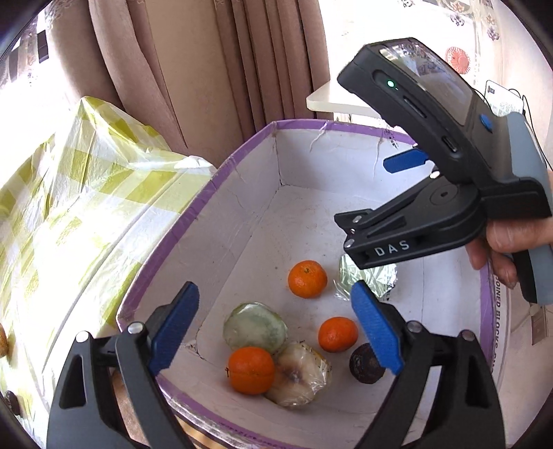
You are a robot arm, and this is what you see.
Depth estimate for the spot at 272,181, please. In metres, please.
around 0.324 m
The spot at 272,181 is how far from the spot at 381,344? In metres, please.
around 0.285 m
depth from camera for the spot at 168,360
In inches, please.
around 2.6 in
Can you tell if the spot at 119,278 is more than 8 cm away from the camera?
yes
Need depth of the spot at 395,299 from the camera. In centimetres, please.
around 20.5 cm
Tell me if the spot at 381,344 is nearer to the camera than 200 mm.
yes
